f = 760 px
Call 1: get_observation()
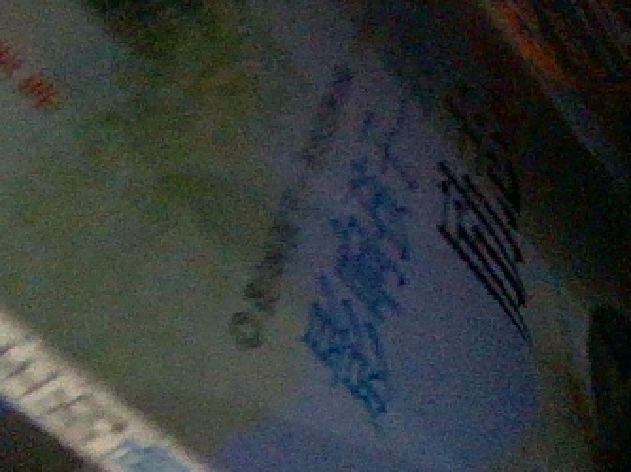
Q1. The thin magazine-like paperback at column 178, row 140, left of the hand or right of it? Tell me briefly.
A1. Pretty sure it's left.

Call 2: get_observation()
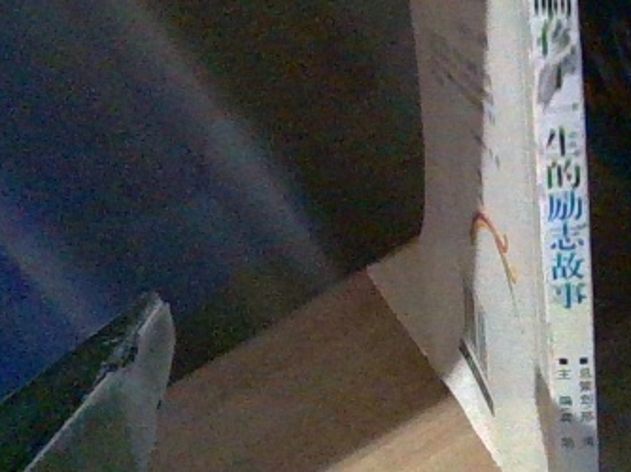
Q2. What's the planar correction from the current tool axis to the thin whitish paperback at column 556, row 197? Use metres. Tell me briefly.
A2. Just 0.016 metres right and 0.004 metres up.

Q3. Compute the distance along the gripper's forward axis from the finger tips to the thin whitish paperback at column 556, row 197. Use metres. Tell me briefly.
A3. Around 0.026 metres to go.

